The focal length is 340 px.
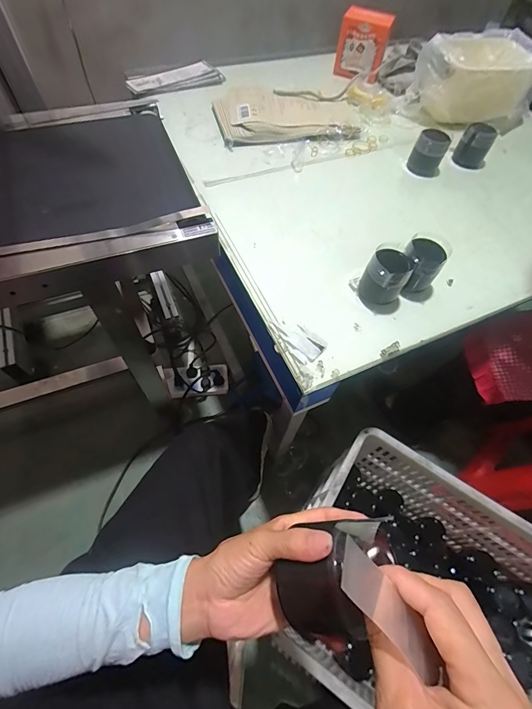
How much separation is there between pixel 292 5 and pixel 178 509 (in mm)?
1501

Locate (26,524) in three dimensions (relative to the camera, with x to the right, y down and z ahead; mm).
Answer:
(-611, 433, 874)

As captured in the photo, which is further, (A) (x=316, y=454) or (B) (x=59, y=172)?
(A) (x=316, y=454)

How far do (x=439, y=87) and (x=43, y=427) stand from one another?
1.326m

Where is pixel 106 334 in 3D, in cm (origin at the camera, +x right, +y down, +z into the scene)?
(-53.2, -6.8, 114.6)

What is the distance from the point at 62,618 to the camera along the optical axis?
26.0 centimetres

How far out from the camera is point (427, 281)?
1.879ft

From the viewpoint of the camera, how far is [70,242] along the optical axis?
47.5 centimetres

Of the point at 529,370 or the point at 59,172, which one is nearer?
the point at 59,172

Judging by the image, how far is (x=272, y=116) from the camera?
0.763 m

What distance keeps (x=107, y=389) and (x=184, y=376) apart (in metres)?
0.231

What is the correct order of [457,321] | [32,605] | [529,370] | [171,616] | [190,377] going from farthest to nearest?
1. [190,377]
2. [529,370]
3. [457,321]
4. [32,605]
5. [171,616]

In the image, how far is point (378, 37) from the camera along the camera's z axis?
0.833m

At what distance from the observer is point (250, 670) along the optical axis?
0.755 meters

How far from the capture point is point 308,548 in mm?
221

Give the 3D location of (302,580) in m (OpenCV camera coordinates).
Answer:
(0.025, 0.151, 0.229)

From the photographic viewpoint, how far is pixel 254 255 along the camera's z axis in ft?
2.004

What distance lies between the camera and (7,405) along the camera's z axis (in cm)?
90.9

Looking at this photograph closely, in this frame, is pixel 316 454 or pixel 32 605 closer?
pixel 32 605

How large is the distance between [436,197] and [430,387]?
1.539 feet

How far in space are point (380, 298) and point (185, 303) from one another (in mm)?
850

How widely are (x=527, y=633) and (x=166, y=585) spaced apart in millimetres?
1025

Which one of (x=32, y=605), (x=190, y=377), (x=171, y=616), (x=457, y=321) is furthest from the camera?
(x=190, y=377)
